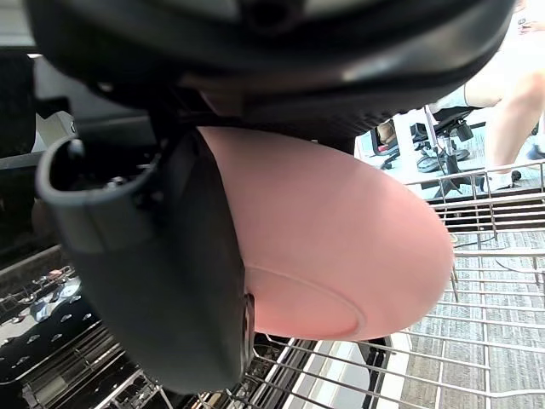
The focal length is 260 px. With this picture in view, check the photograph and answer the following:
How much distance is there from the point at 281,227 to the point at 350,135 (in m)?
0.037

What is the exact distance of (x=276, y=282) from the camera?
102 mm

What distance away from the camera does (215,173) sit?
0.071 meters

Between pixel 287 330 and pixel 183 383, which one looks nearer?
pixel 183 383

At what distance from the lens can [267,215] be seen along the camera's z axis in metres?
0.082

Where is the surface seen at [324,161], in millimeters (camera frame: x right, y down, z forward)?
(16, -15, 81)

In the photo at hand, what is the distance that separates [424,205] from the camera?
9.5 centimetres

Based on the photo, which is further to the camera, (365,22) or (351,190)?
(351,190)

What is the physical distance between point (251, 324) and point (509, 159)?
4.010 feet

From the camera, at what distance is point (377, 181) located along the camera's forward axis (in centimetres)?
8.6

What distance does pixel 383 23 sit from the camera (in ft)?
0.133

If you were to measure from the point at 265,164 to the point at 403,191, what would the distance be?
0.050 metres

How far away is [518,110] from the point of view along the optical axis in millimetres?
846

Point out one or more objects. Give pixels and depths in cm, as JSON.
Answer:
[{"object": "pink cup", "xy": [341, 255], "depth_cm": 8.9}]

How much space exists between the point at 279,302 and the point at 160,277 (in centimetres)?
7.6

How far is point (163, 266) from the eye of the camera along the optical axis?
0.168ft

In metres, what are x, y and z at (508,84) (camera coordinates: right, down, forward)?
(0.803, -0.431, 0.862)

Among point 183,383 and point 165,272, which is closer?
point 165,272
